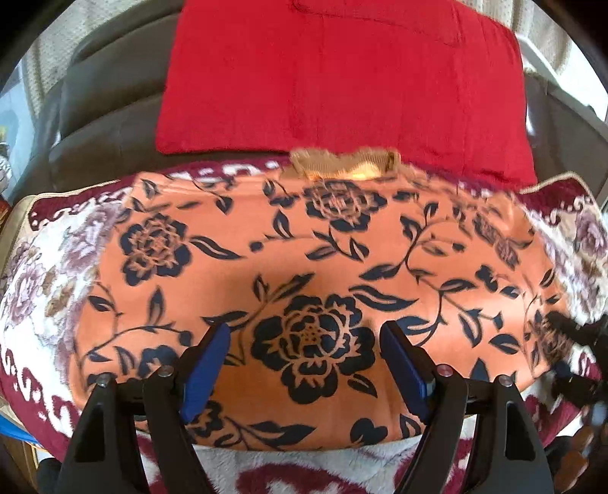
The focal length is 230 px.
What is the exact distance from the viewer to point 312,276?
0.171 metres

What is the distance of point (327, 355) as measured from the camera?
135mm

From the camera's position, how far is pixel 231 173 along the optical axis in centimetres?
29.1

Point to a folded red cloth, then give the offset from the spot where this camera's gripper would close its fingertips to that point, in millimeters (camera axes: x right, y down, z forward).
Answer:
(342,84), offset (67, -340, 187)

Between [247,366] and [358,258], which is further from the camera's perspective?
[358,258]

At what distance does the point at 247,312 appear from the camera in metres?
0.153

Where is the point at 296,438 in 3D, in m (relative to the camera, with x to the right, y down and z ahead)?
(-0.004, 0.101, 0.107)

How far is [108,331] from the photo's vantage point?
0.409ft

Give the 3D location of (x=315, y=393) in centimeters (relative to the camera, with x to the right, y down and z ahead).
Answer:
(0.7, 7.8, 12.2)

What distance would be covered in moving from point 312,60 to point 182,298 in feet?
1.361

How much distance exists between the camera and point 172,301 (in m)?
0.151

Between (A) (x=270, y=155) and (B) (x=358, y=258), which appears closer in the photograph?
(B) (x=358, y=258)

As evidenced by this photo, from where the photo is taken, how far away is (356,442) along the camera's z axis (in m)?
0.106

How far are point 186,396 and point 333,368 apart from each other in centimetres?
9.1

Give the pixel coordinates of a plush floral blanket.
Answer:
(38, 274)

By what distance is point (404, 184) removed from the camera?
0.758 ft

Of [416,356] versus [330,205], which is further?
[330,205]

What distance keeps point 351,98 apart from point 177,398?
1.440 feet

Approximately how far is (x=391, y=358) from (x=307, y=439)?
0.228 feet
